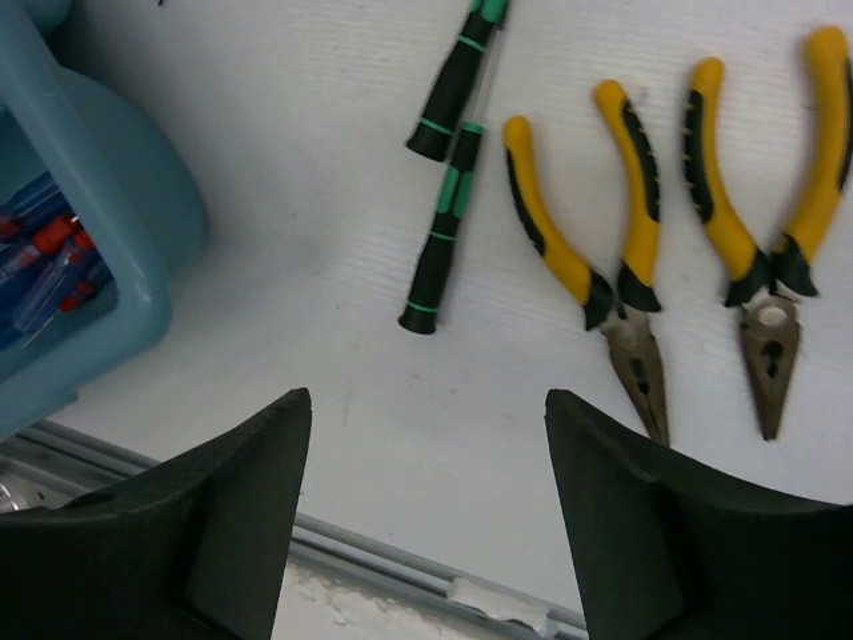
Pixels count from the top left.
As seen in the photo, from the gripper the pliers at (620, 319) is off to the right.
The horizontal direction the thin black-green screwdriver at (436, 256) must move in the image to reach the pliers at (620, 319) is right.
